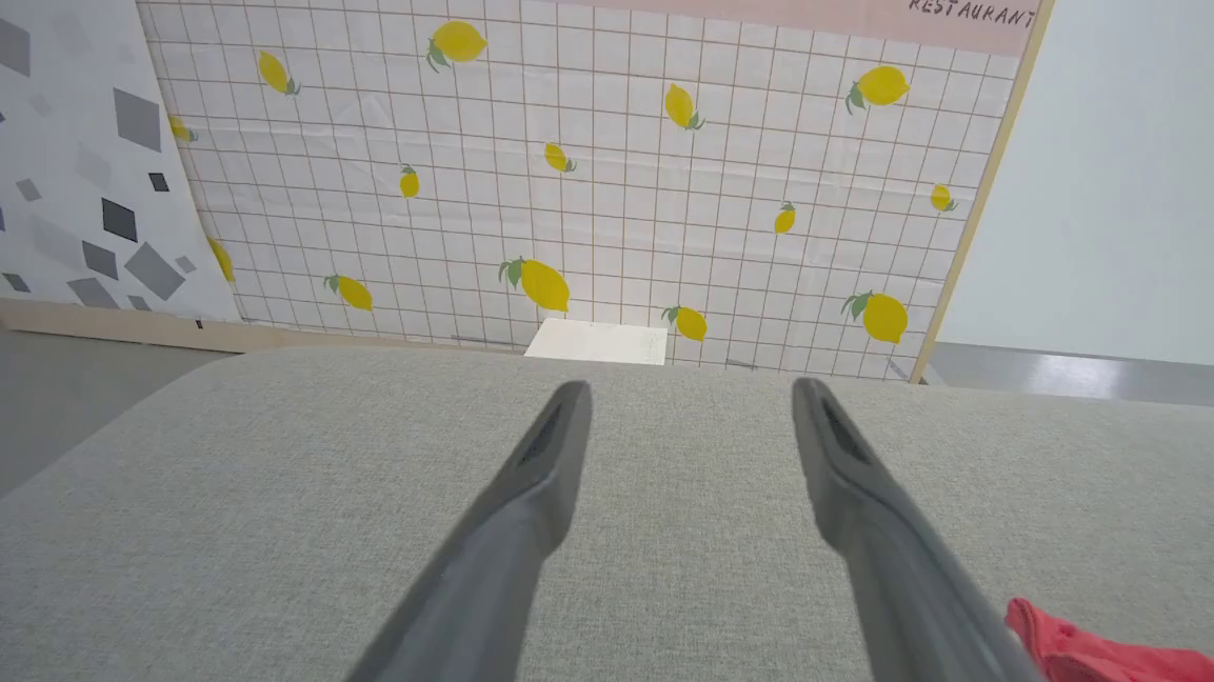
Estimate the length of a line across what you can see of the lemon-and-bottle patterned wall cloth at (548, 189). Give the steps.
True size ≈ 127.6 cm
Edge pixels: (193, 189), (978, 189)
Size in pixels = 978 - 193 = 785 px
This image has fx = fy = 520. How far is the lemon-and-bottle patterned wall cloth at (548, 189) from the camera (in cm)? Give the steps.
Distance from the camera = focal length · true size / size in pixels = 520 · 127.6 / 785 = 84.5 cm
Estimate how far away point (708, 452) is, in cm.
31.4
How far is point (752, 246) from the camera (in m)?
0.854
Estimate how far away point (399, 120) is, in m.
0.772
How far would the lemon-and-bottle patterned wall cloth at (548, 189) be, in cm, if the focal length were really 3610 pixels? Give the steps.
Distance from the camera = focal length · true size / size in pixels = 3610 · 127.6 / 785 = 586.8 cm
